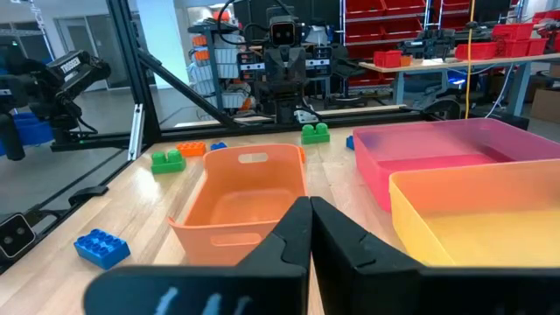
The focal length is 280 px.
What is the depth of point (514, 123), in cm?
247.0
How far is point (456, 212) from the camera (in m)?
0.36
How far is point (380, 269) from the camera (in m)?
0.06
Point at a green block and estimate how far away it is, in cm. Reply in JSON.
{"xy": [171, 163], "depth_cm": 56.0}
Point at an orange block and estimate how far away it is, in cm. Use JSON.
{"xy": [191, 149], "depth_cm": 63.9}
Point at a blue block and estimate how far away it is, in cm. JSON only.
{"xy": [101, 248], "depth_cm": 33.6}
